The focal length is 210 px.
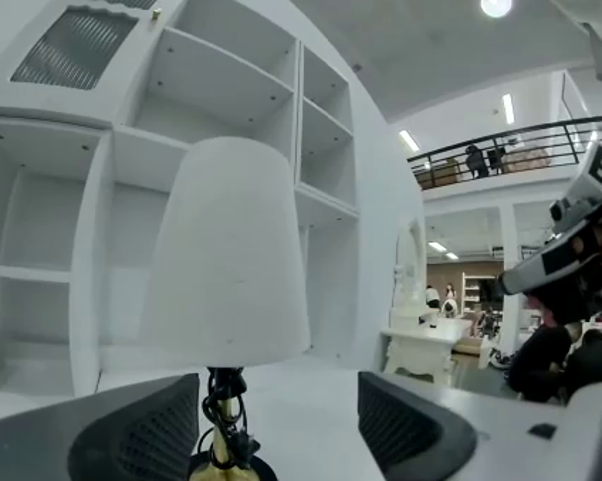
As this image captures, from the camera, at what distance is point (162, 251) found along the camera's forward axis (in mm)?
139

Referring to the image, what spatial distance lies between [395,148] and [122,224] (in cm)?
198.2

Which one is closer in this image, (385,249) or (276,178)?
(276,178)

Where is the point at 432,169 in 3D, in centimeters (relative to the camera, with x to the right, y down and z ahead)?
(250.0, -140.1, 379.0)

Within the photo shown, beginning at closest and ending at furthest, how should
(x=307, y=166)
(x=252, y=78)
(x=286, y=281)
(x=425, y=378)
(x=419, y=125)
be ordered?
1. (x=286, y=281)
2. (x=252, y=78)
3. (x=307, y=166)
4. (x=425, y=378)
5. (x=419, y=125)

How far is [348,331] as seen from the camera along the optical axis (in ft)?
2.210

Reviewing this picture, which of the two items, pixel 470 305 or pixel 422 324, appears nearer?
pixel 422 324

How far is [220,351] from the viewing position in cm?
11.3

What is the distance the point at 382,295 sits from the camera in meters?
1.290

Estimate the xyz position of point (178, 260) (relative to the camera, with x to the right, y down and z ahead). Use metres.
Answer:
(-0.081, 0.012, 0.129)

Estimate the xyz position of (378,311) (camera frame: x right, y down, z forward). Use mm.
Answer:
(481, 426, 1238)

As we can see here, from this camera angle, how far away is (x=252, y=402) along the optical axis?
37.6cm

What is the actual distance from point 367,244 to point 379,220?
0.248 m

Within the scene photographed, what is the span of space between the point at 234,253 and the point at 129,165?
1.480ft

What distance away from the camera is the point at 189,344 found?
11.6 cm

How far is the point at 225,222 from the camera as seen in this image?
0.140 m

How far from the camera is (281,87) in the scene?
22.77 inches

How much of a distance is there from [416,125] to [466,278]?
481.0cm

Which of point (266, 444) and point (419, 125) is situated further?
point (419, 125)

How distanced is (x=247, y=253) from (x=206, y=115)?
72.4 cm

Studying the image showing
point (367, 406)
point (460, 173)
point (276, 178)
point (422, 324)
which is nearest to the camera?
point (367, 406)

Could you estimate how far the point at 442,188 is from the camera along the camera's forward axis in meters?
3.674

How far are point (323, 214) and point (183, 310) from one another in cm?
63.1
